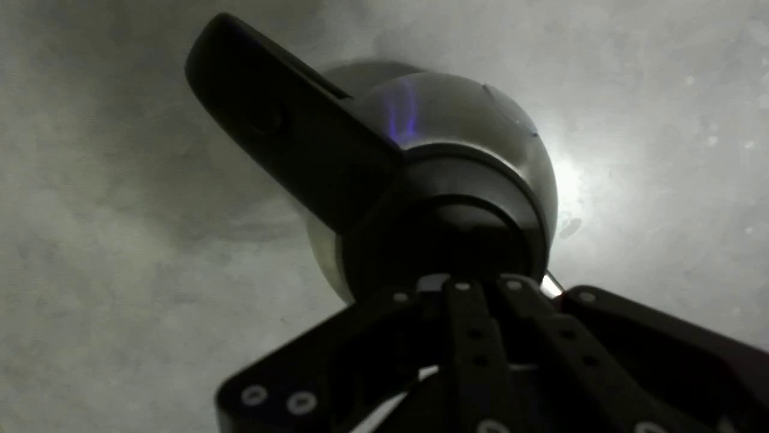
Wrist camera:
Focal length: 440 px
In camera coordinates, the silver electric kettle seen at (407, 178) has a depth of 167 millimeters.
